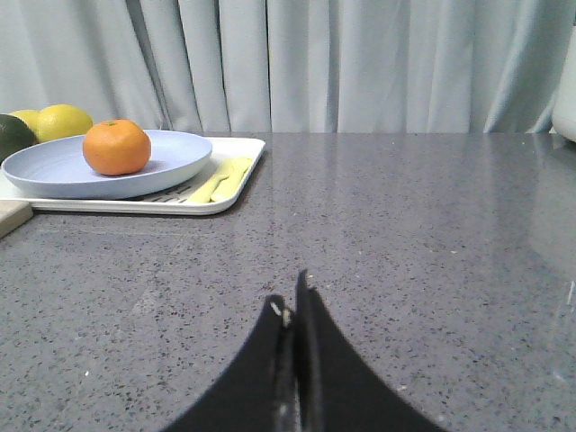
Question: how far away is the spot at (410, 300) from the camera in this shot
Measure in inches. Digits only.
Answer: 11.5

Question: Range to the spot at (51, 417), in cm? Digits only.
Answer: 21.0

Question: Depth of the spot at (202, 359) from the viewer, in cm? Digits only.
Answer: 24.3

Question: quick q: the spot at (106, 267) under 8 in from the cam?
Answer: no

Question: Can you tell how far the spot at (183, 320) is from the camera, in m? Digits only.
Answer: 0.275

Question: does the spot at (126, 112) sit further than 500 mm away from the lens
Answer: yes

